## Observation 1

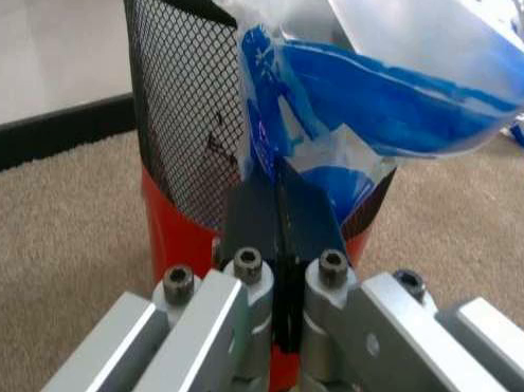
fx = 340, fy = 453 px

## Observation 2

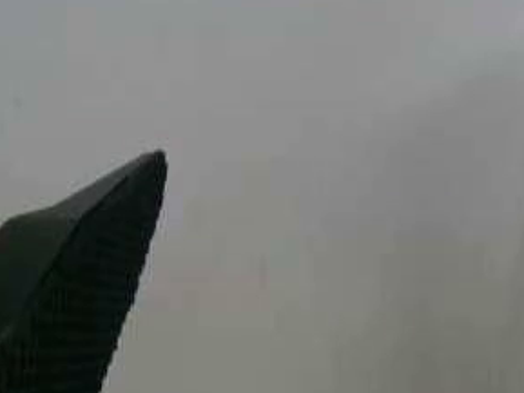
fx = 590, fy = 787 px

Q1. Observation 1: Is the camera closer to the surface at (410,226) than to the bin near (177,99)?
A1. no

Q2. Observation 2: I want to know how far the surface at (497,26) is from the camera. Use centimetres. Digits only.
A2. 45.5

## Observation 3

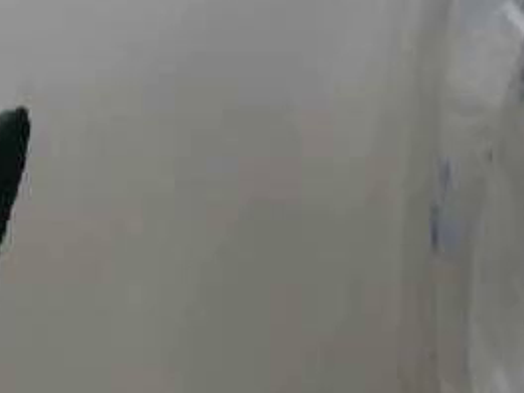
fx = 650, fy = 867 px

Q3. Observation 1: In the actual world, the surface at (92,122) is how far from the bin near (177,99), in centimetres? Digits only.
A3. 38.2

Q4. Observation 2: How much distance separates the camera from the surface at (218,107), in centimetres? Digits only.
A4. 50.2

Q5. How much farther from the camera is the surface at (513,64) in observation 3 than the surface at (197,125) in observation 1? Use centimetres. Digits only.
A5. 27.6

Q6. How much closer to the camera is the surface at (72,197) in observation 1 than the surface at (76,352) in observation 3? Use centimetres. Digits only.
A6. 10.4

